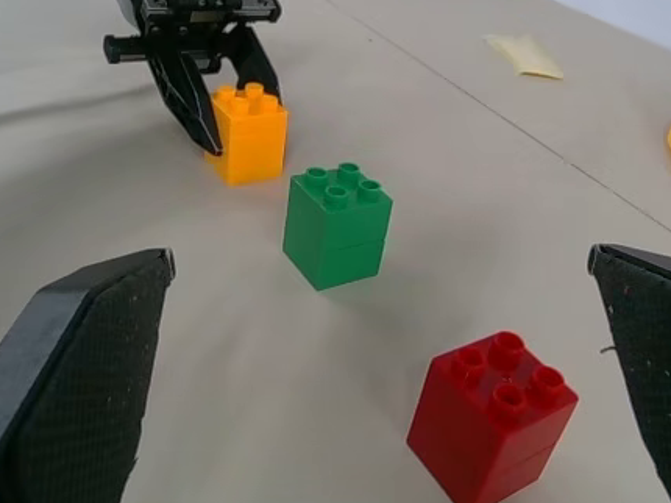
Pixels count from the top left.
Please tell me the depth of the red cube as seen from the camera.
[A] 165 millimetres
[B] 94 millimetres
A
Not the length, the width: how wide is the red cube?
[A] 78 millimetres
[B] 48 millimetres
B
